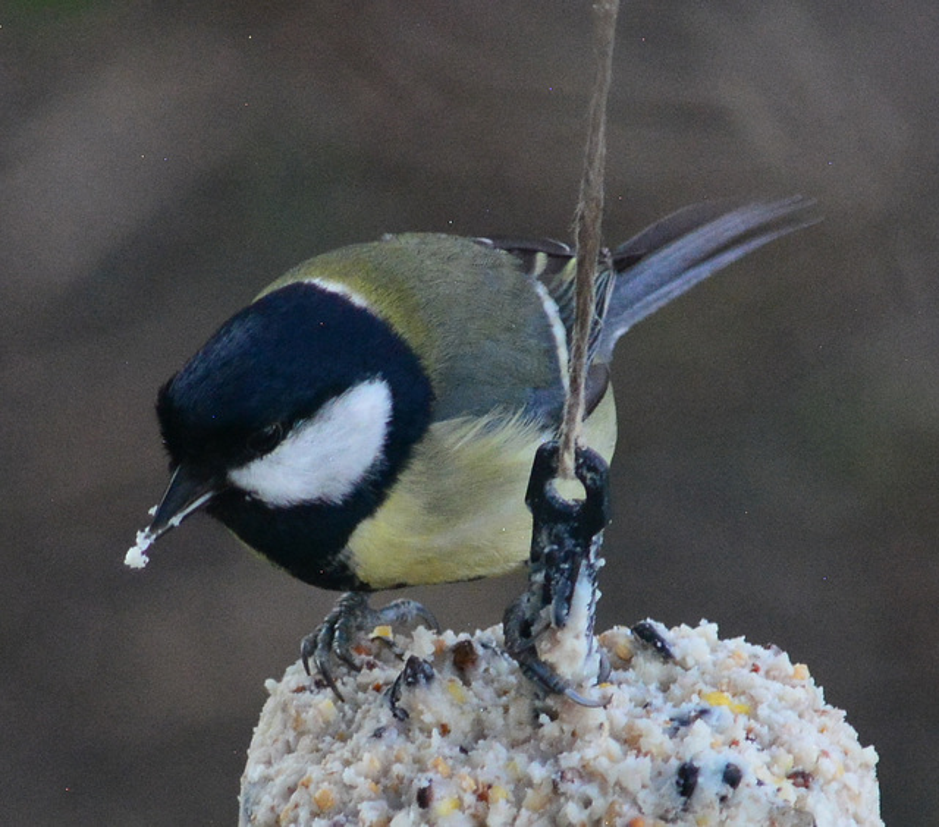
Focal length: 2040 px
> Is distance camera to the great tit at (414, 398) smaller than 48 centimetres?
Yes.
